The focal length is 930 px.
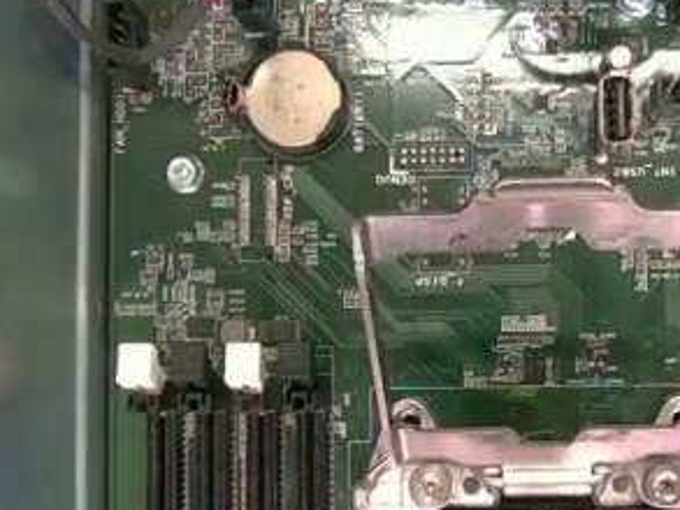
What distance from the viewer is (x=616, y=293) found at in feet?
0.60

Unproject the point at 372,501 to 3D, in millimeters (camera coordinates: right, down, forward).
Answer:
(6, 50, 184)

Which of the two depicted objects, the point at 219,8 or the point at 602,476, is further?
the point at 219,8

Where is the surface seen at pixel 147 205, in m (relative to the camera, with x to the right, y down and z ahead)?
(-0.039, -0.010, 0.202)

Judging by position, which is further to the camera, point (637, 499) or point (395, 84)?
point (395, 84)

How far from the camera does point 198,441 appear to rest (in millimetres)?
191

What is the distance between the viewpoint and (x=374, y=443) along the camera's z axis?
187mm

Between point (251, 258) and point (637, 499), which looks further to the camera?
point (251, 258)

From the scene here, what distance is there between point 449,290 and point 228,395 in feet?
0.16

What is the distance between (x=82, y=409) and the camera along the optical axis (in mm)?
192

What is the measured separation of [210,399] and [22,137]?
0.06 m

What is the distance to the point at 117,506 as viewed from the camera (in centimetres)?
19.4

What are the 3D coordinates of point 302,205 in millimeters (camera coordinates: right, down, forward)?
(-7, -10, 196)

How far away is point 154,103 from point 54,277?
1.71 inches

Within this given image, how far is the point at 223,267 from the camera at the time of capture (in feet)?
0.65

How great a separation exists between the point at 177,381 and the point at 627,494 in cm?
8.9

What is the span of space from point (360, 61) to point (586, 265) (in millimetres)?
63

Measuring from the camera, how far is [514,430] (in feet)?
0.60

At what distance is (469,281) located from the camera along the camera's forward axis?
0.616ft

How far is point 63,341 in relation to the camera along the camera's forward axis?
0.618 feet
